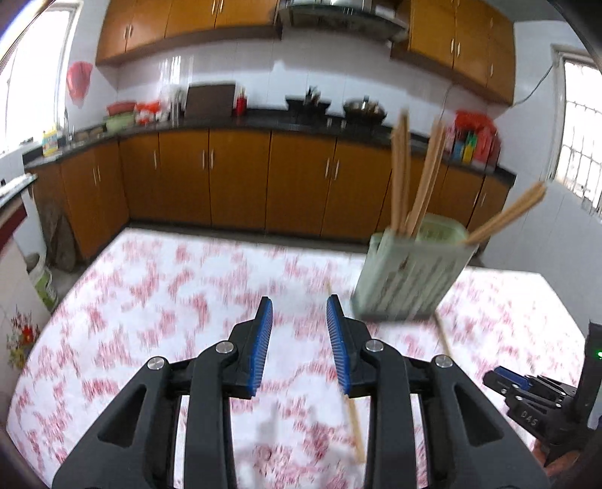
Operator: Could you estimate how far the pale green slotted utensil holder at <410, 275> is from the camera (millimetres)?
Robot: Maybe 248mm.
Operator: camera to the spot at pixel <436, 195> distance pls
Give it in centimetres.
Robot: 137.8cm.
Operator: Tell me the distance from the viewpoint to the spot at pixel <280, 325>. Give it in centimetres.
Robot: 28.1cm or so.
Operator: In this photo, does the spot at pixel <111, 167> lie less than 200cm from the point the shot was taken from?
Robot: Yes
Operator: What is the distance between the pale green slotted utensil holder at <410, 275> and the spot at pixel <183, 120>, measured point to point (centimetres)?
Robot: My estimate is 180.5cm.
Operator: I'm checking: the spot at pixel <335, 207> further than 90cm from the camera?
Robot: Yes
